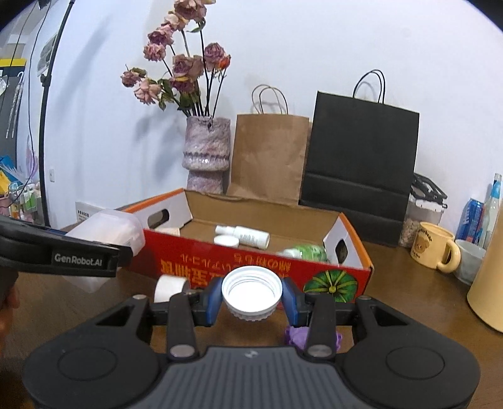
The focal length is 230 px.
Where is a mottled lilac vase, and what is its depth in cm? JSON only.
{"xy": [207, 149], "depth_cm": 57.9}
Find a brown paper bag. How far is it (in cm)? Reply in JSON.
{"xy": [269, 142], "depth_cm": 57.9}
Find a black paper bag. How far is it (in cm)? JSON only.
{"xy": [360, 162], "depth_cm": 47.3}
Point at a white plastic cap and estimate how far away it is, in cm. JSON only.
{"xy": [252, 290], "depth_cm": 14.4}
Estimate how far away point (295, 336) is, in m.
0.192
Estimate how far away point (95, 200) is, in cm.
98.3
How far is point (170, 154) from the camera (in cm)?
76.0
